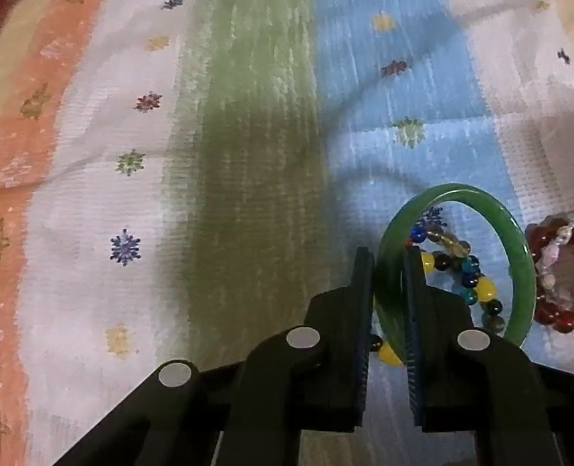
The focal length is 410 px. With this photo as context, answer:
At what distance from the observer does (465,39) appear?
0.262 meters

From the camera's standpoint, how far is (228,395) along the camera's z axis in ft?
0.254

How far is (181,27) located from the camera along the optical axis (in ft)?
1.023

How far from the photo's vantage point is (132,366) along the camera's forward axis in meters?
0.218

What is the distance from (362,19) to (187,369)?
29.6 centimetres

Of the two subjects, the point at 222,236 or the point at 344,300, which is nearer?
the point at 344,300

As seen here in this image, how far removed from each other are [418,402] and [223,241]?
0.595 feet

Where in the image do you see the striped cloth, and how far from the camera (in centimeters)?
(246,55), 28.9 centimeters

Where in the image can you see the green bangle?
(517,255)

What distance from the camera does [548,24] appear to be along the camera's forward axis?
0.256 metres

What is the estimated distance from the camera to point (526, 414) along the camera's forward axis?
0.055 m

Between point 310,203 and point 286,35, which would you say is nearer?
point 310,203

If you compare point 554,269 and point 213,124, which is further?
point 213,124

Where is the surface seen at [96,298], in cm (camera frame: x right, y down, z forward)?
(-12.0, 4.4, 23.5)

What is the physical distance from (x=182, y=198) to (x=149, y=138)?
0.057 meters

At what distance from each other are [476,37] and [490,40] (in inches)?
0.42

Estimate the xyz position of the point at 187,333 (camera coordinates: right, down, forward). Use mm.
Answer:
(-57, 57, 221)

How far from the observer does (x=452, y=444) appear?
181mm

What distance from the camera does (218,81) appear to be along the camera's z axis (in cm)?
28.4
